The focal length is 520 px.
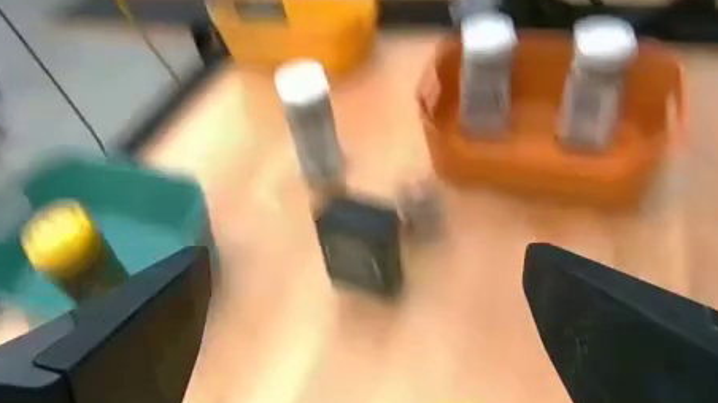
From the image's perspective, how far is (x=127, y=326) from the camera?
69mm

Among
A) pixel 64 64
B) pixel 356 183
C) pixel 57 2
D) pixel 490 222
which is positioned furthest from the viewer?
pixel 57 2

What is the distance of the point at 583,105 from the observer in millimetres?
456

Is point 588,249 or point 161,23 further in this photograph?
point 161,23

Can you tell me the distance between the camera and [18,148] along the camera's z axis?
207.4 centimetres

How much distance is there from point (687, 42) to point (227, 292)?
55.6 cm

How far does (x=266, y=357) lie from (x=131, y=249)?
0.18m

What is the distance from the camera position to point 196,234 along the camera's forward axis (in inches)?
15.43

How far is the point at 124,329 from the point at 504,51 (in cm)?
43.8

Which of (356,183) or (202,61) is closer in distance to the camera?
(356,183)

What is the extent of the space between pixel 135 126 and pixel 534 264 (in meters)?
0.57

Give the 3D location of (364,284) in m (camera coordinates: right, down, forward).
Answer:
(0.003, 0.064, 0.404)

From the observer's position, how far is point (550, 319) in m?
0.10

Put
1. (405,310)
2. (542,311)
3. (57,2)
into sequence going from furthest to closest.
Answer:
(57,2)
(405,310)
(542,311)

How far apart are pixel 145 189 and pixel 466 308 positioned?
0.960 feet

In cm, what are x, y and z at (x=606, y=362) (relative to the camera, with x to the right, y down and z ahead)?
(3.8, 2.5, 8.5)

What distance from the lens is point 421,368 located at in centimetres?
37.2

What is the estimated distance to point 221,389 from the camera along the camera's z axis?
375mm

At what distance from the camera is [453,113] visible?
0.54 meters

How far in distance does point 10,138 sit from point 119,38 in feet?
2.75

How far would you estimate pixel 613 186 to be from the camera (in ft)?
1.38

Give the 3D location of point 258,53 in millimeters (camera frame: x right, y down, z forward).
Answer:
(-130, -190, 642)

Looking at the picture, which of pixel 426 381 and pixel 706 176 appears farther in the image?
pixel 706 176
